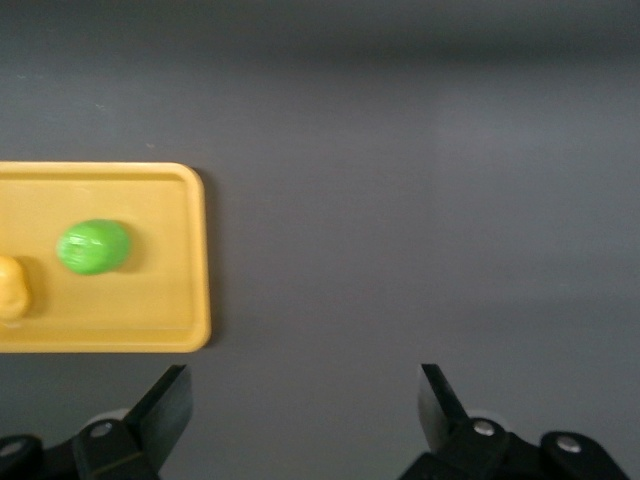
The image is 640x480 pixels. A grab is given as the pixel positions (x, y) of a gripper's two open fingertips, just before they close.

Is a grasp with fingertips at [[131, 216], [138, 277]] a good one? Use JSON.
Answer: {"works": false, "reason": "misses"}

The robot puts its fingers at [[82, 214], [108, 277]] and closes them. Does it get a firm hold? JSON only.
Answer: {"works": true}

